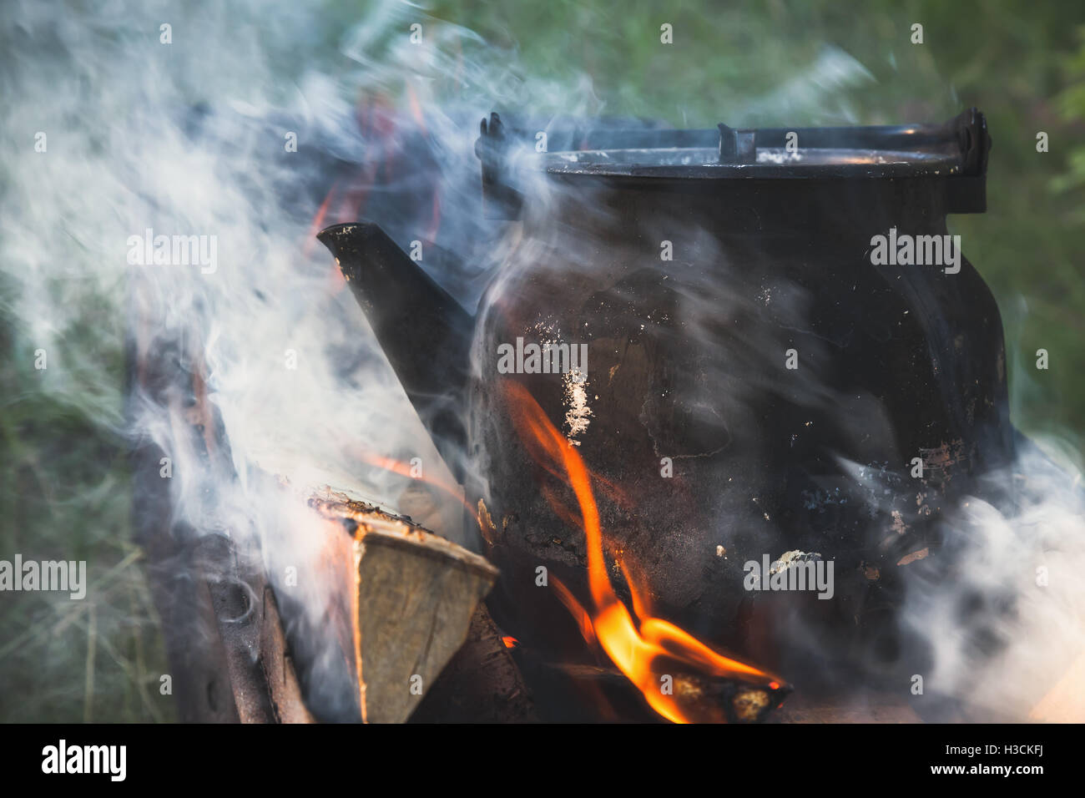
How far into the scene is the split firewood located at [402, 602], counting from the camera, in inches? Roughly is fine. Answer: 18
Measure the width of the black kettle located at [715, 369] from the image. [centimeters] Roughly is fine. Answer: 24
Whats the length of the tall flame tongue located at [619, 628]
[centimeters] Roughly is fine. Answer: 15
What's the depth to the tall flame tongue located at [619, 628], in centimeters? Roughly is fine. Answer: 49
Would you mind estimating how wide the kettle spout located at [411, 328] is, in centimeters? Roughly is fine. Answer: 4
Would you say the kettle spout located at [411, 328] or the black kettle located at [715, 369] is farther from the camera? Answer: kettle spout
